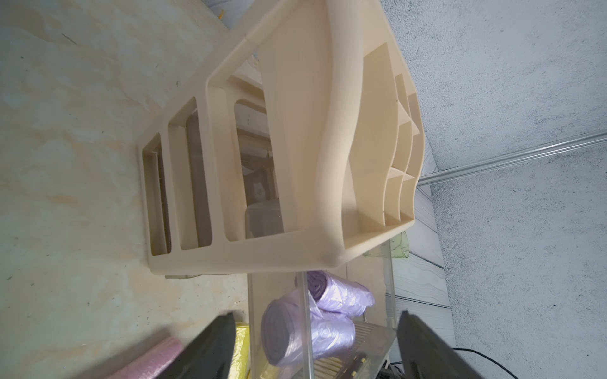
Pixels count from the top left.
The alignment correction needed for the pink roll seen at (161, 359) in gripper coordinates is 16cm left and 15cm down.
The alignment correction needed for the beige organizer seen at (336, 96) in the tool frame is 1cm right and 8cm up.
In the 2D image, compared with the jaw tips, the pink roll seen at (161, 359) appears lower.
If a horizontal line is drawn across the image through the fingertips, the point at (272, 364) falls below it.
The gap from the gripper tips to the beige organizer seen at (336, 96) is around 10cm.
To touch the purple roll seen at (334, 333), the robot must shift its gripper 2cm right, 10cm down and 6cm forward.
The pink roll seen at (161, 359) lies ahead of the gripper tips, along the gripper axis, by 6cm.
